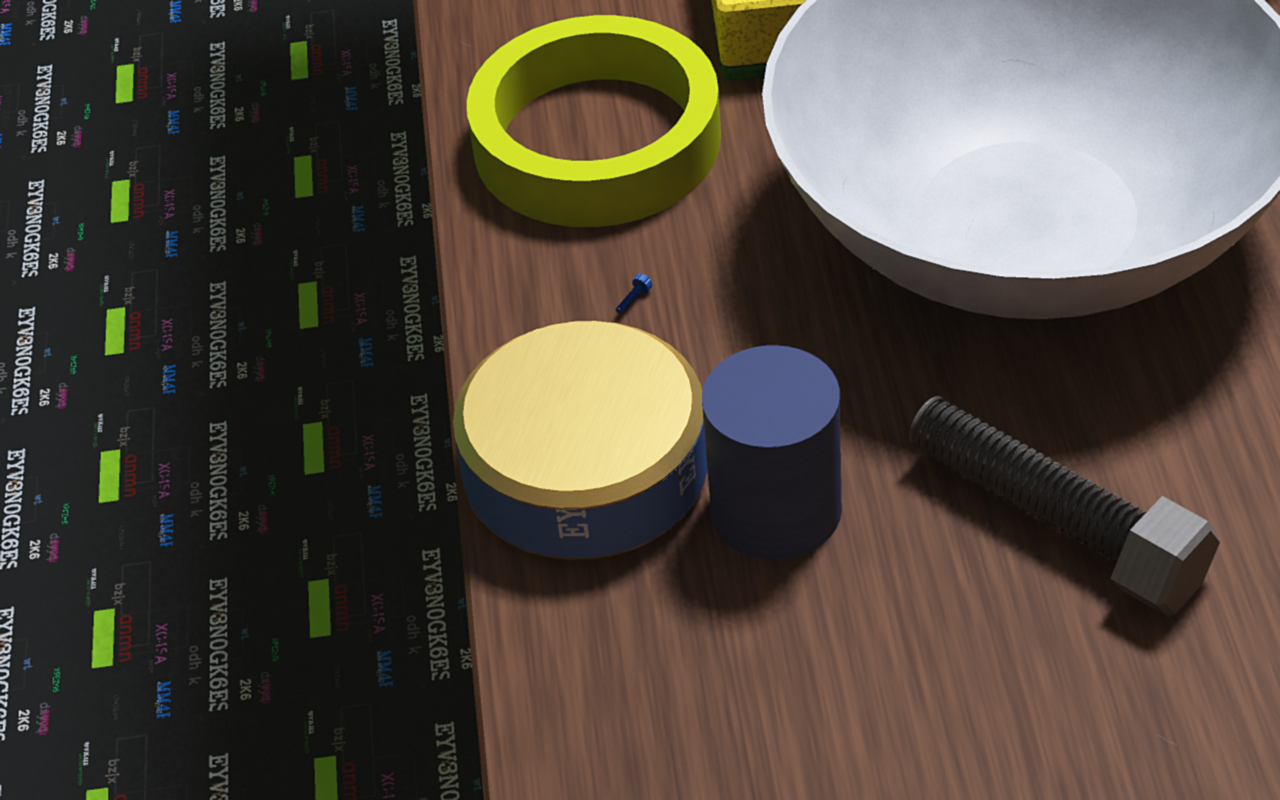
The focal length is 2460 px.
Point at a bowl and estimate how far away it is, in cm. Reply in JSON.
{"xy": [1031, 141], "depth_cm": 94.4}
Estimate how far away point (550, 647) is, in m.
0.802
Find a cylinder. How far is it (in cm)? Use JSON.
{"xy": [773, 451], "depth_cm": 78.0}
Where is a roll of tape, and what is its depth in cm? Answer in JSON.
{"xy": [605, 180], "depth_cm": 91.8}
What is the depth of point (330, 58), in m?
2.151
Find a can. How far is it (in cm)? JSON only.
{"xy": [581, 440], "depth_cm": 81.5}
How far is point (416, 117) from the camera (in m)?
2.089
